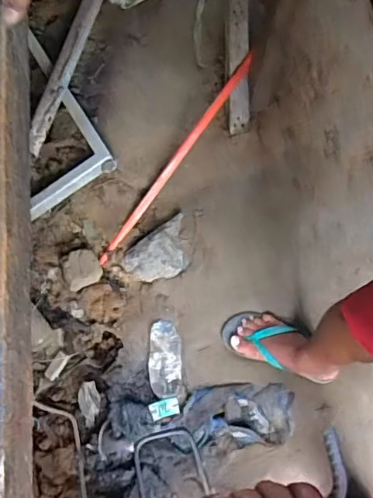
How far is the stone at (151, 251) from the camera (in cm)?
125.8
